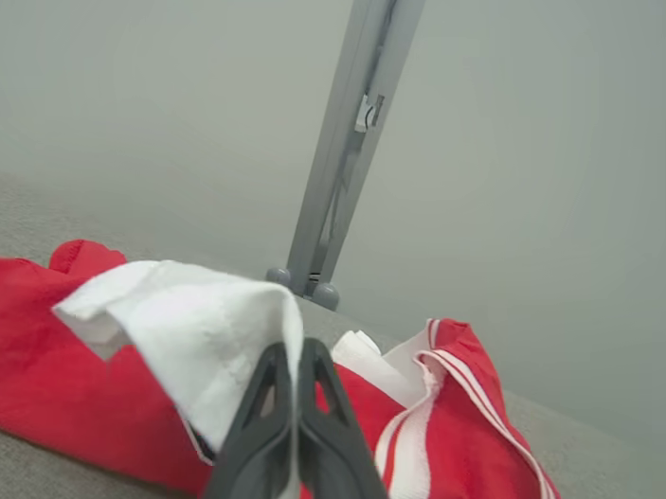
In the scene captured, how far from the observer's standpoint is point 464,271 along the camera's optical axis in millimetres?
611

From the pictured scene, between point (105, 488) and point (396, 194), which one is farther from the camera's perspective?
point (396, 194)

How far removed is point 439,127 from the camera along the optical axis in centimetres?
57.6

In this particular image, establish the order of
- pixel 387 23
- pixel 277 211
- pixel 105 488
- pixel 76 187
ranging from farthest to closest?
pixel 76 187 > pixel 277 211 > pixel 387 23 > pixel 105 488

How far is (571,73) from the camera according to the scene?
516 mm

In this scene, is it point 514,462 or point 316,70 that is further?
point 316,70

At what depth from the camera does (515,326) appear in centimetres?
60.5

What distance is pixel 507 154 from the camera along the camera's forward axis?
557 mm

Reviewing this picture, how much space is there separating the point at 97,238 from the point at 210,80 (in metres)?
0.338

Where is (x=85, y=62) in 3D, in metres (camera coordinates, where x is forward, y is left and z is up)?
(0.691, 0.362, 0.273)

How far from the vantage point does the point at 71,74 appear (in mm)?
705

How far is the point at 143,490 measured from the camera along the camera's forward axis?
0.591ft

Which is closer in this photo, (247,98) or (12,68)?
(247,98)

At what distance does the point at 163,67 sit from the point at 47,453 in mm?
588

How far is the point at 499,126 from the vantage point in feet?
1.812

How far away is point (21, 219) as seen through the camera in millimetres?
366

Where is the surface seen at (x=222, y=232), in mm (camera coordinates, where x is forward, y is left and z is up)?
(706, 168, 26)

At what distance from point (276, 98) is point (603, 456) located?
516mm

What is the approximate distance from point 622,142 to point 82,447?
21.77 inches

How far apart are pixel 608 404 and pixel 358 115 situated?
47.3 cm

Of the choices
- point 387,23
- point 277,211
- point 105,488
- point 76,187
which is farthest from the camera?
point 76,187

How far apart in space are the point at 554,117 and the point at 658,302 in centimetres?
23.3

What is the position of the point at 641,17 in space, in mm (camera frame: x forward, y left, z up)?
(485, -286, 214)
